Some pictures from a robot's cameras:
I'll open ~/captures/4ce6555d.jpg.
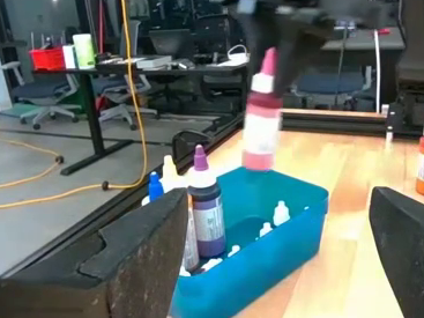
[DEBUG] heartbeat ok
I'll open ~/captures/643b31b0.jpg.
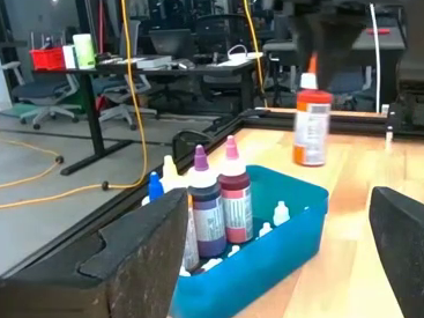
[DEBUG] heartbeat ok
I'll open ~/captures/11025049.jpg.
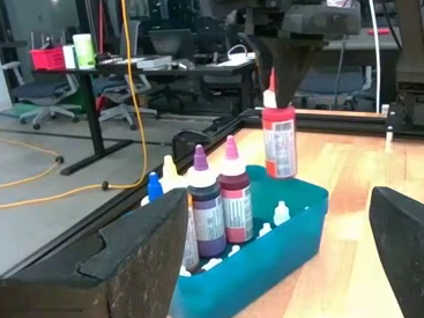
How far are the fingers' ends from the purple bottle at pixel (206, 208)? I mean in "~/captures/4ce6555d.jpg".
Around 226 mm to the purple bottle at pixel (206, 208).
